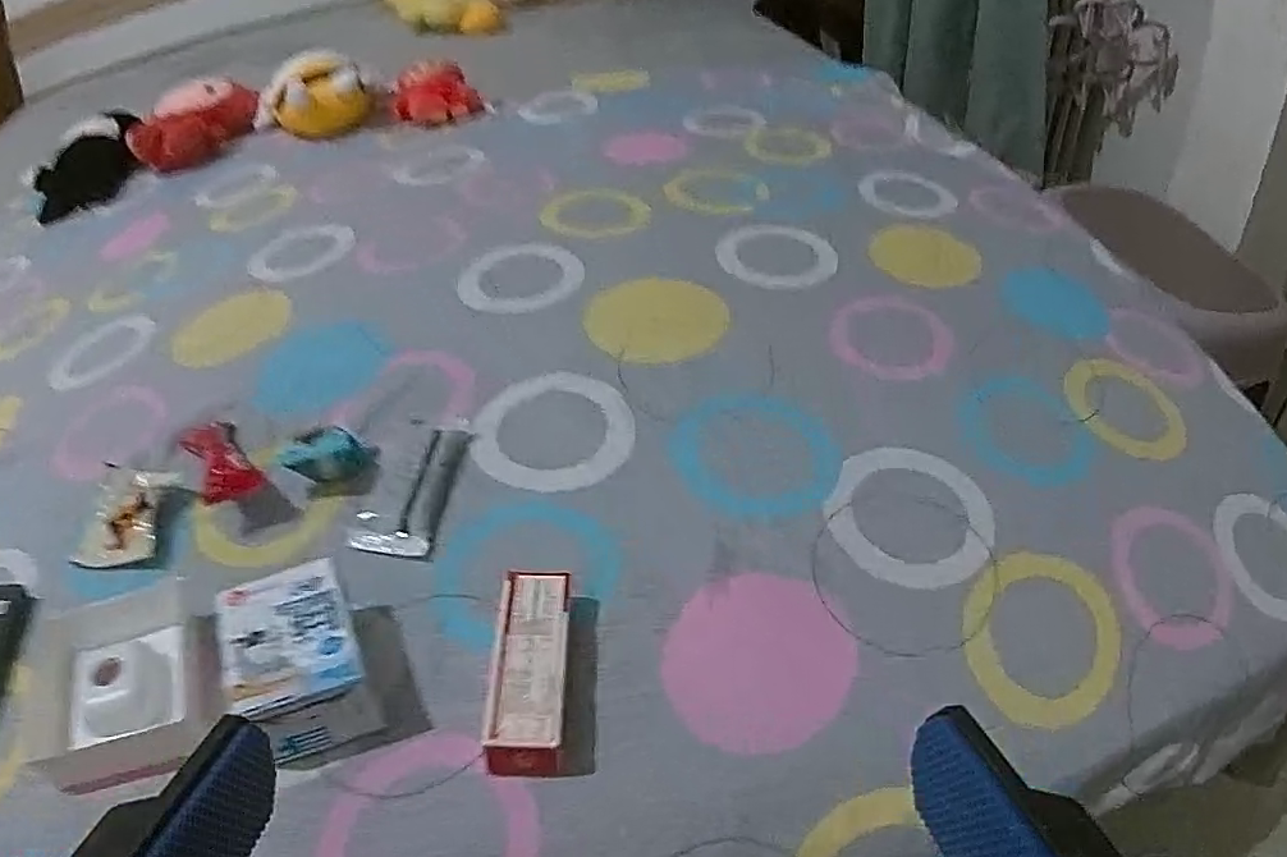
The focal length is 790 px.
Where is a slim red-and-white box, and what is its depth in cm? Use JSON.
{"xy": [530, 647], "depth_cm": 35.1}
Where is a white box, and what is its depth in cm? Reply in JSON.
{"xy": [160, 618], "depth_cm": 36.8}
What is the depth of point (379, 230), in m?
0.706
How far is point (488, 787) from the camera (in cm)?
32.9
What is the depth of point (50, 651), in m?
0.378
